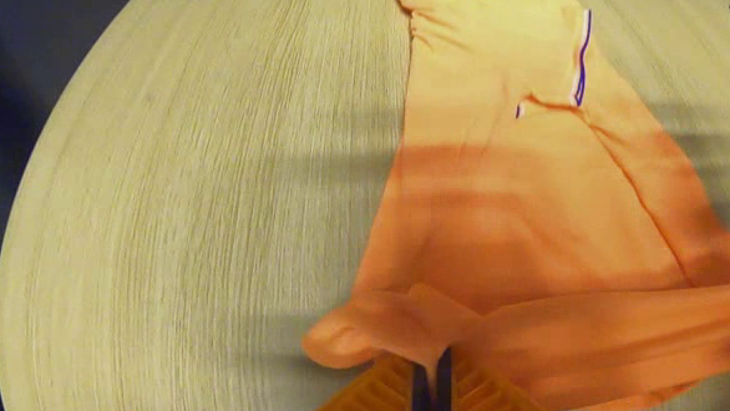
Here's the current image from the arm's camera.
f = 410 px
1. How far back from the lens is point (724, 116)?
276 millimeters
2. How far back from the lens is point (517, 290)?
229 millimeters
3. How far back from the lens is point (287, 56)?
365 millimeters
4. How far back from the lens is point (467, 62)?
330 millimeters
